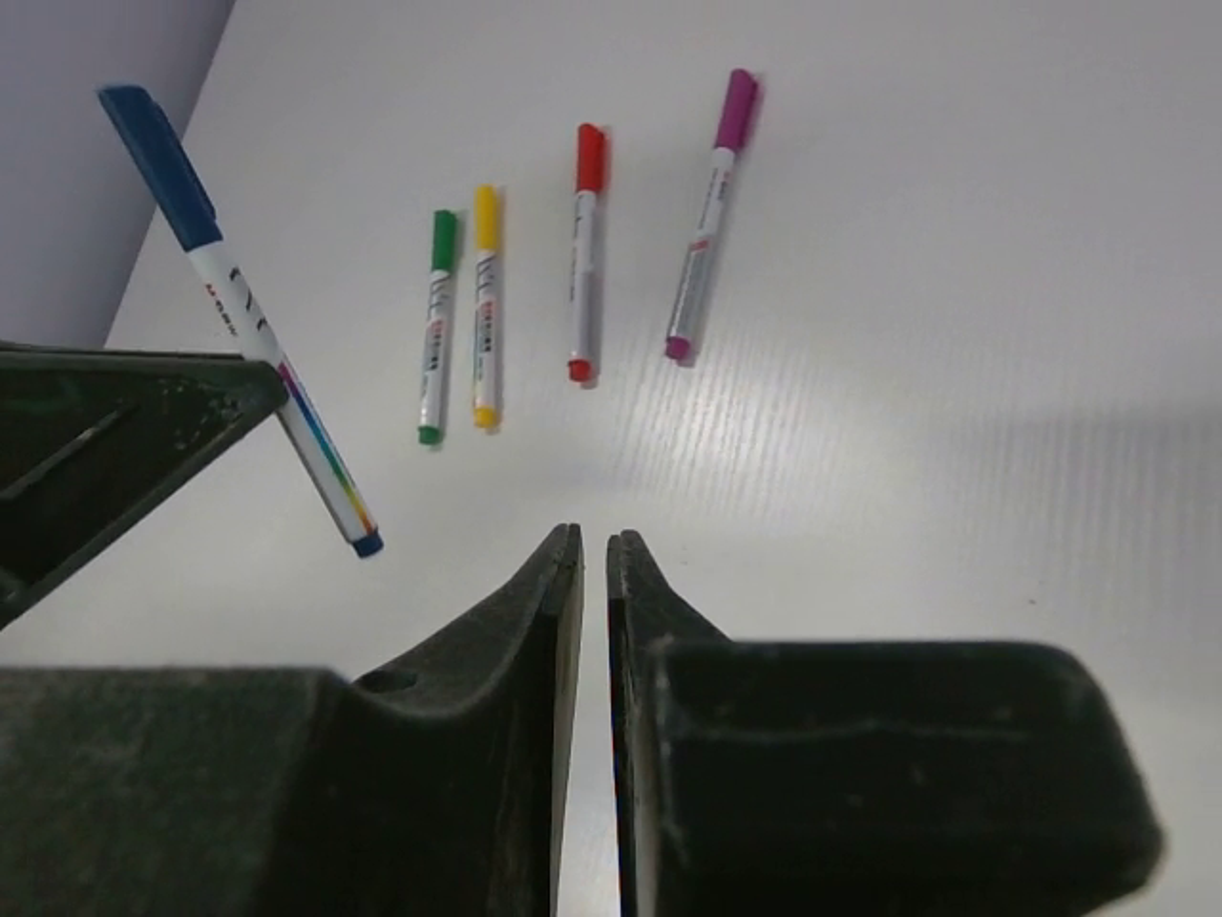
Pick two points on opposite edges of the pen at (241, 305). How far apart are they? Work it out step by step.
Physical span ≈ 14.0 cm
Edges: (120, 87), (378, 549)
Apparent span = sqrt((378 - 120)^2 + (549 - 87)^2) = 529 px
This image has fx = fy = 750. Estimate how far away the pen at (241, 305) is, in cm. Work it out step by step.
Distance = focal length * physical span / apparent span = 750 * 14.0 / 529 = 19.8 cm
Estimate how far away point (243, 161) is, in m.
0.58
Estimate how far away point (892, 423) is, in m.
0.27
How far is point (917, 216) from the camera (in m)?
0.29
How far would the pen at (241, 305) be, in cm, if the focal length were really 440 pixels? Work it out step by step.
Distance = focal length * physical span / apparent span = 440 * 14.0 / 529 = 11.6 cm
